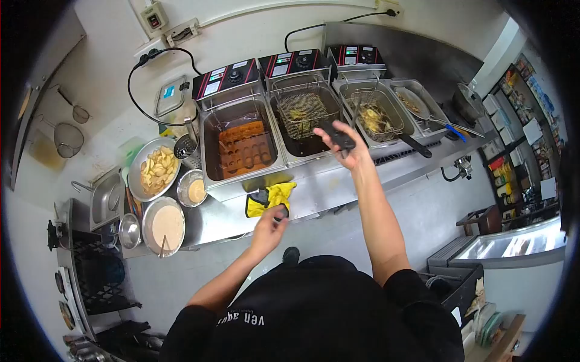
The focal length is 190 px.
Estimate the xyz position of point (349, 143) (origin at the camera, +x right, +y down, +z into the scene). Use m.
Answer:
(0.126, -0.096, 0.364)

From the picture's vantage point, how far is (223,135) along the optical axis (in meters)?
0.726

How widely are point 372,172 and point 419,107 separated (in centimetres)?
66.3

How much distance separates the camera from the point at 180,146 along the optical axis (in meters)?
0.653

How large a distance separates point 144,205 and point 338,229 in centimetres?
136.6

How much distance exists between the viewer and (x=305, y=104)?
64.9cm

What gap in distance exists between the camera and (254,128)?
74.0cm

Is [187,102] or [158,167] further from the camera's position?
[158,167]

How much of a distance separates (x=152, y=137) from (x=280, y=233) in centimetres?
94.3

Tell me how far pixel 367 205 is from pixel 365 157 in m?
0.104

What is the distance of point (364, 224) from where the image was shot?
373 millimetres

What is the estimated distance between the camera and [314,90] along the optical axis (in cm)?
66.2

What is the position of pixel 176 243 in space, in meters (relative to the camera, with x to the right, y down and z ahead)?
(-0.447, 0.214, 0.615)

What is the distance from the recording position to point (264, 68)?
55.8 centimetres

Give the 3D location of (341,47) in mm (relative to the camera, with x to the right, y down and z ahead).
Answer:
(210, -567, 558)

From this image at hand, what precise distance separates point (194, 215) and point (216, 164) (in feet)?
0.758

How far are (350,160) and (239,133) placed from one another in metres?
0.504

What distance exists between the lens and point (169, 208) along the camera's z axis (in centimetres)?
63.2

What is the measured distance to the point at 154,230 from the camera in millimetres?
617
